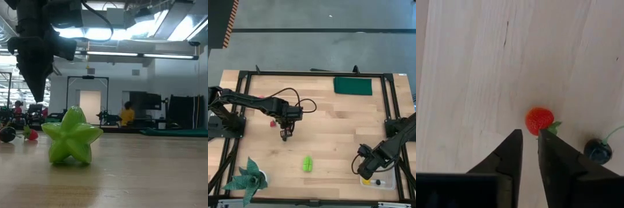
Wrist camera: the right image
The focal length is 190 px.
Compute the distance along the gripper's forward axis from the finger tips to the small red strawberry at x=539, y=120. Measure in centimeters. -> About 5.8 centimeters.
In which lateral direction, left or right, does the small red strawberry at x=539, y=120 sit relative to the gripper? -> Right for the small red strawberry at x=539, y=120.
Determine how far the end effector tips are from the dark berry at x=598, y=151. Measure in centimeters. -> The fingertips are 8.9 centimeters from the dark berry at x=598, y=151.
